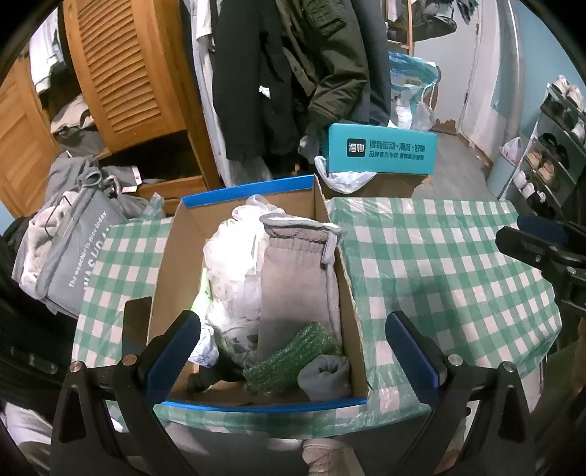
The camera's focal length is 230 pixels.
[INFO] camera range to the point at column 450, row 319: 29.3 centimeters.
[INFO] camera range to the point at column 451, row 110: 122.3 centimeters.
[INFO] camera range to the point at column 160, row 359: 6.4 centimeters.
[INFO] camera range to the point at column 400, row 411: 20.9 centimeters.
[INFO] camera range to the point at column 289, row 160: 89.3 centimeters.
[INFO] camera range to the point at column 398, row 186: 63.9 centimeters.
